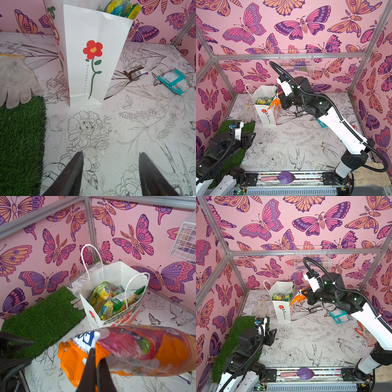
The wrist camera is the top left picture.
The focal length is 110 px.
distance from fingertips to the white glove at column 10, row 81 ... 40.6 cm
